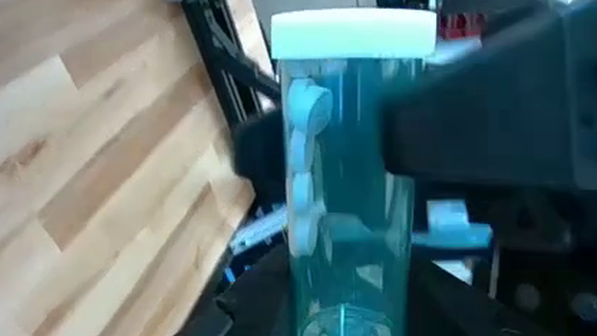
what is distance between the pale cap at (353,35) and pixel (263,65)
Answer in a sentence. Measured point to point, the pale cap at (353,35) and pixel (263,65) are 24.5in apart.
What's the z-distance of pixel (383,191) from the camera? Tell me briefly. Pixel (383,191) has a depth from the camera of 3.5in.
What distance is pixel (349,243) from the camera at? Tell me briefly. Looking through the camera, pixel (349,243) is about 3.5in away.
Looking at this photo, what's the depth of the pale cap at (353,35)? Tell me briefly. The pale cap at (353,35) is at a depth of 3.2in.
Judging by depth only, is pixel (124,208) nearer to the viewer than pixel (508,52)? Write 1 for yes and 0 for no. 0
